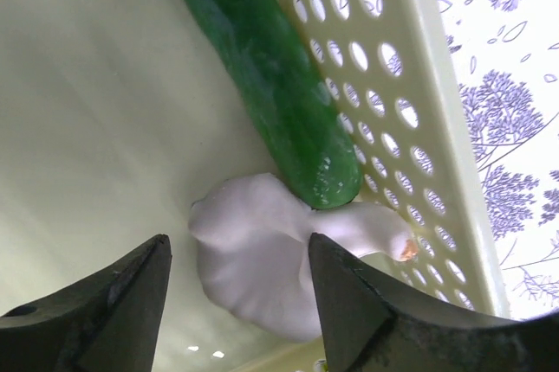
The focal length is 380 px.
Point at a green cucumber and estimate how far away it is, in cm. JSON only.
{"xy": [238, 15], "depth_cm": 12.5}
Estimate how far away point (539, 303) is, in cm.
23.7
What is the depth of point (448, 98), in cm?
8.2
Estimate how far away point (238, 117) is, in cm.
15.8
